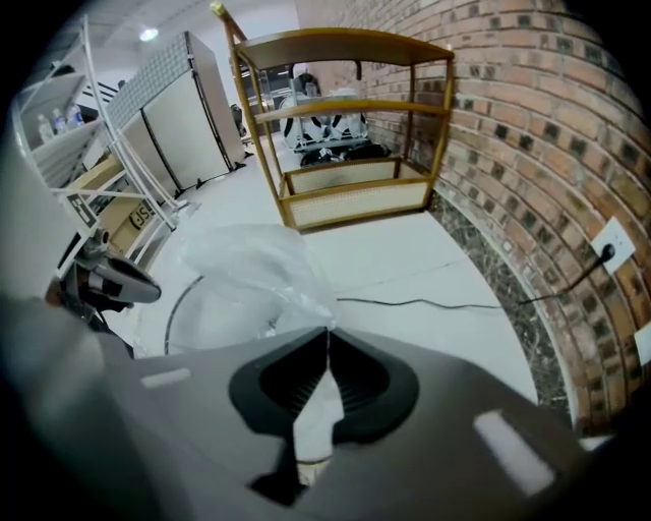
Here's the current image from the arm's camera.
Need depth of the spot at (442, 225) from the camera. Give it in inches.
~23.4 in.

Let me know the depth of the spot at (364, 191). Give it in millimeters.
~542 mm.

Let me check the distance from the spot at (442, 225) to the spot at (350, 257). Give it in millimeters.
~463 mm.

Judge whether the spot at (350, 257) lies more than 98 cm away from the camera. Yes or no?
No.

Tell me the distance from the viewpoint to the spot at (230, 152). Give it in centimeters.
~149.0 cm.

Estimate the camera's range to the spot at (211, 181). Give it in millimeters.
~1538 mm.

